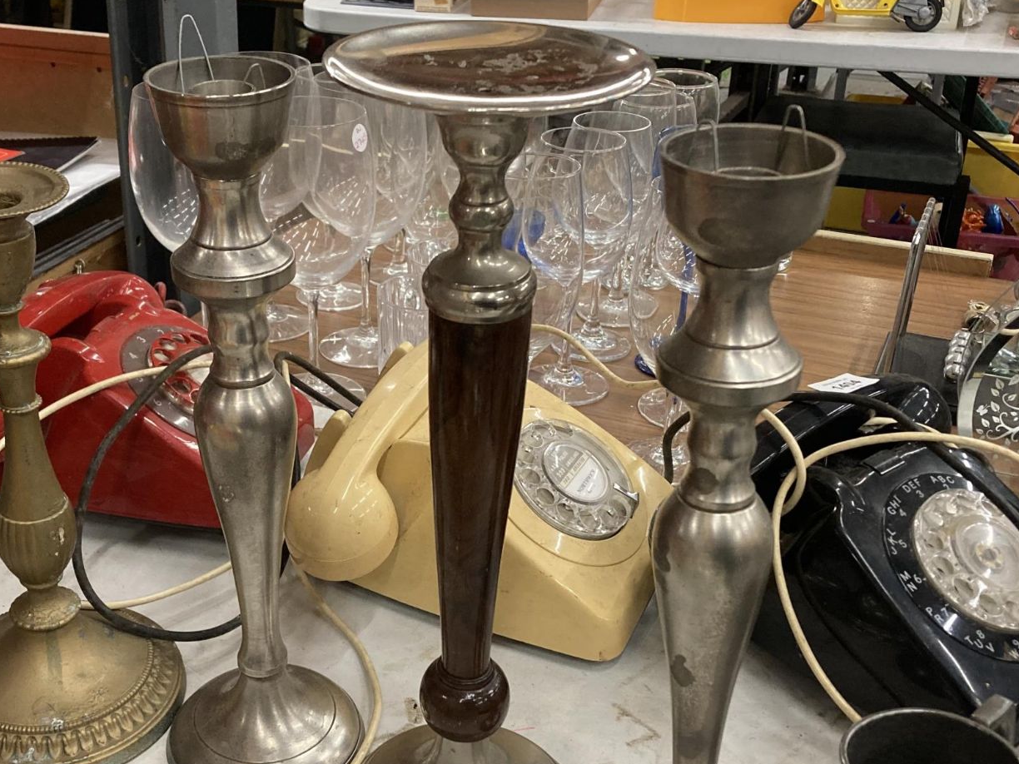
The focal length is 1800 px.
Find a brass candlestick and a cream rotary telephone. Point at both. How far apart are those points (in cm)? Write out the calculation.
Brass candlestick: pixel (42, 642), depth: about 86.0 cm
Cream rotary telephone: pixel (544, 522), depth: about 94.0 cm
Offset in the image plane: about 25.0 cm
Depth offset = 94.0 - 86.0 = 8.0 cm
Total distance = sqrt(offset in the image plane^2 + depth offset^2) = sqrt(25.0^2 + 8.0^2) = 26.2 cm
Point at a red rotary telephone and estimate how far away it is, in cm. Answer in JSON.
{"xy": [74, 434], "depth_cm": 100.2}
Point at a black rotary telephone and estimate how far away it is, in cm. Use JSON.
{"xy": [927, 572], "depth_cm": 87.4}
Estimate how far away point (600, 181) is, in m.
1.142
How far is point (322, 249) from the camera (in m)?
1.241
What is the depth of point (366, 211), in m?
1.145
